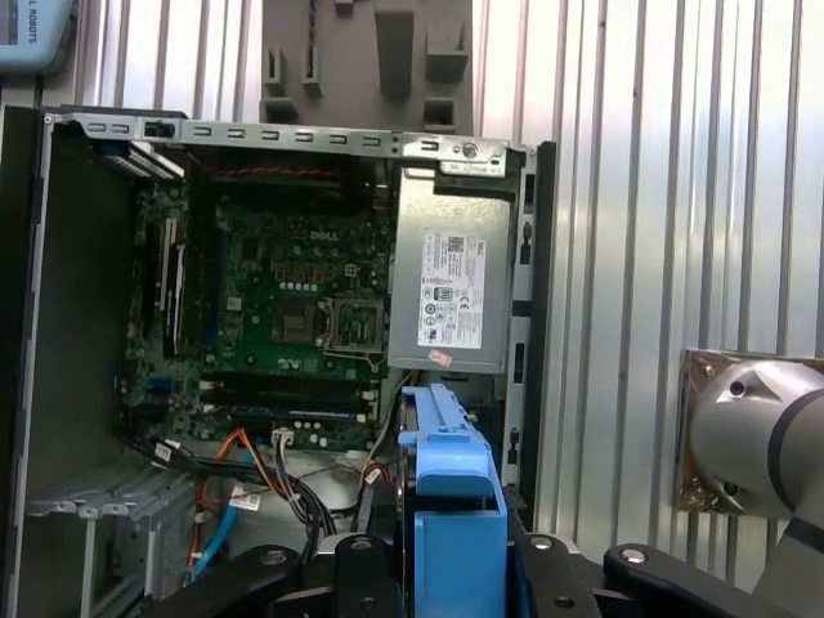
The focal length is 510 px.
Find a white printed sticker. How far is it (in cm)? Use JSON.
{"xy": [451, 322], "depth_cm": 34.4}
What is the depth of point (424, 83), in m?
0.501
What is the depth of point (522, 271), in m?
0.337
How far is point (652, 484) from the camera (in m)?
0.508
